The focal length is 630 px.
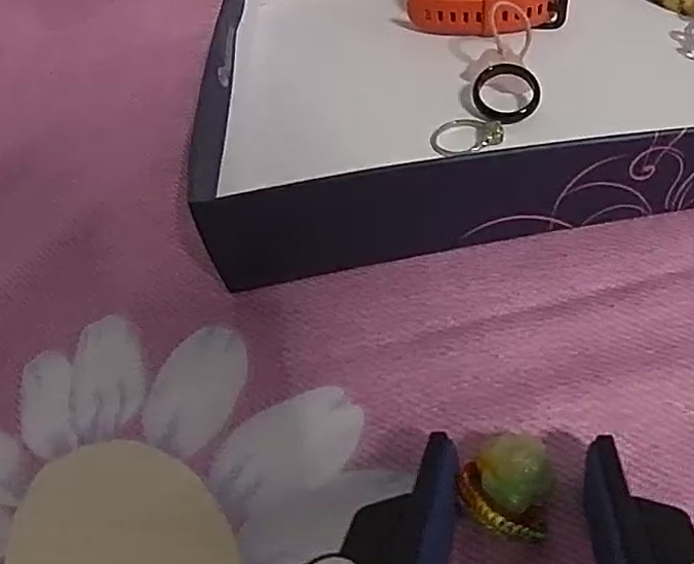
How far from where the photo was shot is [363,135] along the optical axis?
0.666 feet

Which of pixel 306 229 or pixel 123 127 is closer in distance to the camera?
pixel 306 229

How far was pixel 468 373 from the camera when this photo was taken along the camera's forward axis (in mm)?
141

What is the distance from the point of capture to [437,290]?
15.8cm

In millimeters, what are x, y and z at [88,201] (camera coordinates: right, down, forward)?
(-92, -27, 208)

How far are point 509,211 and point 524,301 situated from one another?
0.024 m

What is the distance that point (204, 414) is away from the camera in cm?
14.5

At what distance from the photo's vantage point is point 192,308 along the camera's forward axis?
6.63 inches

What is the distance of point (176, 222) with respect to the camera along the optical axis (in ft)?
0.632

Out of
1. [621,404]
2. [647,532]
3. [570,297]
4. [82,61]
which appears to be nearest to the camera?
[647,532]

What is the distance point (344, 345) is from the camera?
0.153m

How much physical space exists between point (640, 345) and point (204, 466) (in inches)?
4.13

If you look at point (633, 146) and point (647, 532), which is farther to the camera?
point (633, 146)

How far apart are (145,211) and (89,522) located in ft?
0.334

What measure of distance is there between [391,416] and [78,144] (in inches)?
6.92

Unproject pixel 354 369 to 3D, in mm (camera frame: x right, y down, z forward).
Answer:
(2, 20, 148)

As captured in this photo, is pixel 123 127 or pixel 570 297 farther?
pixel 123 127

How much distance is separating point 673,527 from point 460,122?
0.149m

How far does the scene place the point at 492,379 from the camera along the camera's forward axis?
0.456 feet

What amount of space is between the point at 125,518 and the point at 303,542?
4.3 centimetres

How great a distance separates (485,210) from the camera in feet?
0.510

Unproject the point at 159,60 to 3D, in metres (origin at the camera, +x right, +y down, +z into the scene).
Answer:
(-0.090, -0.099, 0.269)

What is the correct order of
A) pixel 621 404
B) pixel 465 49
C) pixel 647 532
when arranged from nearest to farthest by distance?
pixel 647 532 < pixel 621 404 < pixel 465 49
